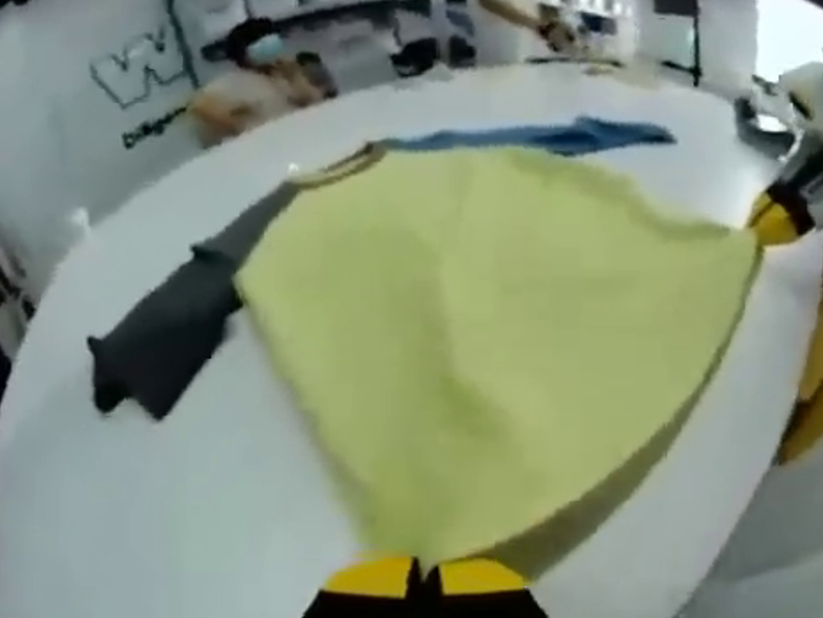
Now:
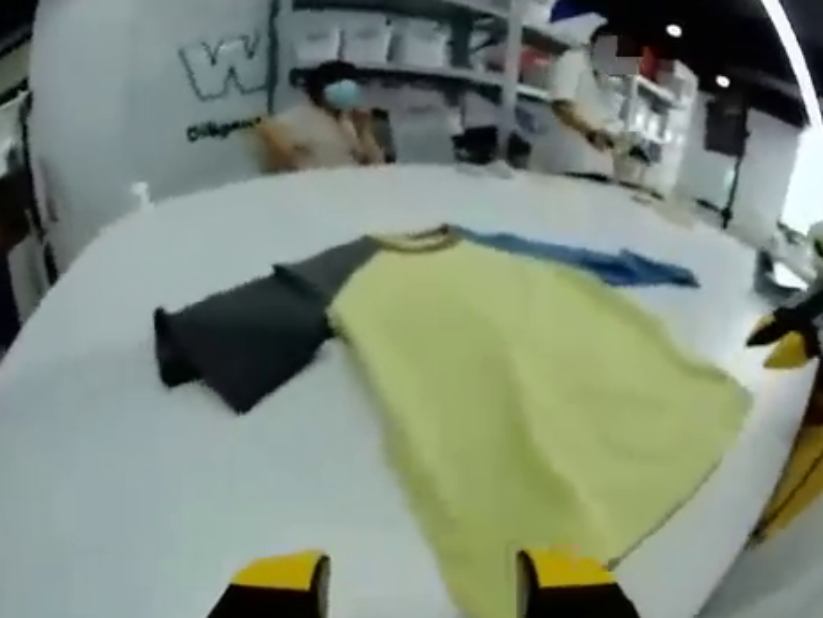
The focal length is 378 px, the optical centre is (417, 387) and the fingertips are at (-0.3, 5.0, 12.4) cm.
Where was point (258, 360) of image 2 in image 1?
[165, 360]
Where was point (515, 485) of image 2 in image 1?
[446, 433]
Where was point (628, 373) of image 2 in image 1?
[591, 252]
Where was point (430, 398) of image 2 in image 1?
[339, 349]
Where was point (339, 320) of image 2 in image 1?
[243, 289]
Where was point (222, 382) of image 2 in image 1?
[144, 392]
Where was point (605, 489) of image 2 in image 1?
[571, 412]
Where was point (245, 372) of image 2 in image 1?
[153, 376]
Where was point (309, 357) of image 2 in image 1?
[218, 337]
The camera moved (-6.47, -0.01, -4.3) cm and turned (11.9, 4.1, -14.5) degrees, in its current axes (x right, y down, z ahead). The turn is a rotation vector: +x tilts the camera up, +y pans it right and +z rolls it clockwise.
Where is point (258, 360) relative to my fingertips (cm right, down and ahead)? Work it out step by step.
Match in image 1: (165, 360)
Lens distortion: too large to triangulate
Estimated depth ≈ 26.2 cm
Right of the camera ≈ -11.7 cm
Down from the camera ≈ -2.0 cm
Offset = (right, down, depth) - fingertips = (-11.7, -2.0, 26.2) - (-0.3, 5.0, 12.4) = (-11.4, -7.0, 13.8) cm
Would closing now pinch that exact spot? no
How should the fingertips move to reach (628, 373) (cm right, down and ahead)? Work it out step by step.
Match in image 1: (591, 252)
Lens distortion: too large to triangulate
Estimated depth ≈ 29.0 cm
Right of the camera ≈ 18.3 cm
Down from the camera ≈ -1.2 cm
Offset = (right, down, depth) - fingertips = (18.3, -1.2, 29.0) - (-0.3, 5.0, 12.4) = (18.6, -6.2, 16.6) cm
Would closing now pinch that exact spot? no
